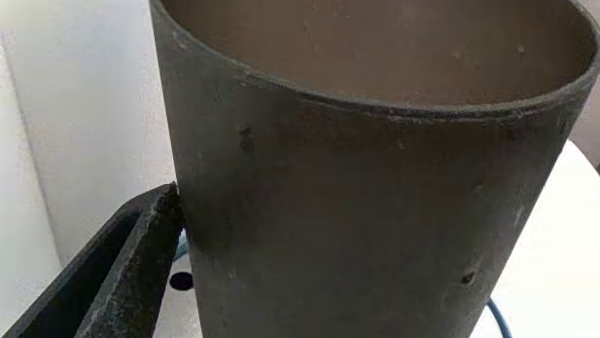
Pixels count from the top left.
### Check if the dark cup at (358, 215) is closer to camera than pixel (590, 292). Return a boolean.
True

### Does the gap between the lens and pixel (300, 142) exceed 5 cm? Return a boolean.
True

